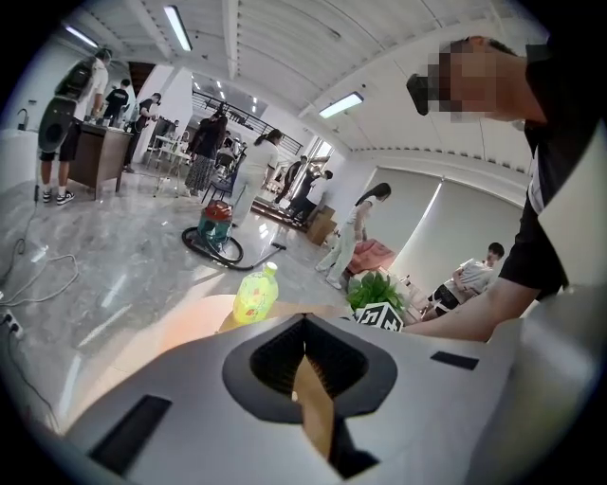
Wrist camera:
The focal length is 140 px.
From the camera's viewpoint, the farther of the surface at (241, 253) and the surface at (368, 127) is the surface at (368, 127).
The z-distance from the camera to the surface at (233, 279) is 1.14 m.
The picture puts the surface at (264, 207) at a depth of 3.73 m.
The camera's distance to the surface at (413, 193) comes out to 2.38 m.
